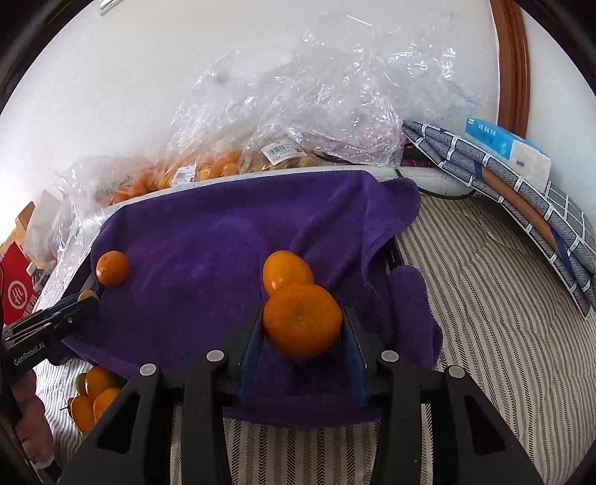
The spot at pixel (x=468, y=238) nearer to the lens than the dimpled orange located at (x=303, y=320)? nope
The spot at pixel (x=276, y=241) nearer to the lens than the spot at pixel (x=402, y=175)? yep
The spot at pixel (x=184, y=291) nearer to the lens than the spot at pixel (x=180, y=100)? yep
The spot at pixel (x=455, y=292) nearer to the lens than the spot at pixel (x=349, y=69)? yep
